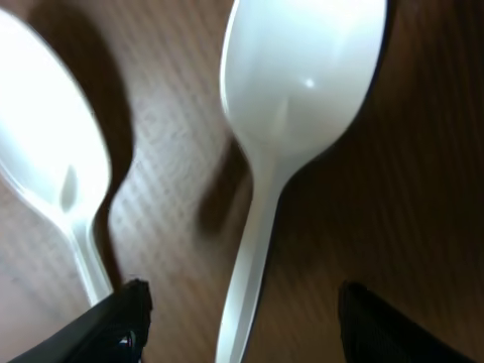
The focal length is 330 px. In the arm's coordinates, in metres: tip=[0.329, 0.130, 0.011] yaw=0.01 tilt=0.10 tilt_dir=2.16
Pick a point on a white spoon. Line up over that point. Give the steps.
White spoon: at (28, 112)
Spot straight below the gripper: (241, 255)
Offset right in the image ≈ -0.064 m
Offset up in the image ≈ 0.050 m
Image right, in the arm's axes = (cos(yaw), sin(yaw)) = (cos(0.01), sin(0.01)) = (1.000, 0.010)
Image up, in the arm's axes = (-sin(yaw), cos(yaw)) = (-0.010, 1.000)
Move = offset right * image right + offset up * image up = -0.064 * (1.000, 0.010) + 0.050 * (-0.010, 1.000) = (-0.065, 0.049) m
Target = tip + move = (0.329, 0.130) + (-0.065, 0.049) = (0.264, 0.179) m
Length of the move = sqrt((-0.065)^2 + 0.049^2) = 0.081 m
Lined up before the move (within 0.02 m)? 0.081 >= 0.02, so no
